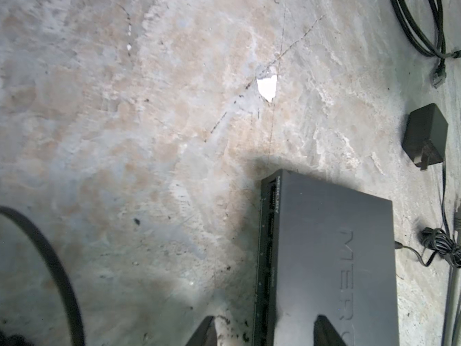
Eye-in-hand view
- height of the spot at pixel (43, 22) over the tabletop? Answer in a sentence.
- It's 0.000 m up.
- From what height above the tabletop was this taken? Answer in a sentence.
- It's 0.117 m up.
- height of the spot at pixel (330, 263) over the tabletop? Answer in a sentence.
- It's 0.027 m up.
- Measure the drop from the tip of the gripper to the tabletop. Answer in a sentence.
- The tips are 0.031 m up.
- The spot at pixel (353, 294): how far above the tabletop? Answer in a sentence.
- It's 0.027 m up.
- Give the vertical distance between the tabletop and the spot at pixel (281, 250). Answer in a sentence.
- It's 0.026 m up.
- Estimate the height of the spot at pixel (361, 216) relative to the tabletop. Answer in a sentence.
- Its height is 0.027 m.
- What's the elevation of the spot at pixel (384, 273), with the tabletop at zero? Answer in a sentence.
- It's 0.027 m up.
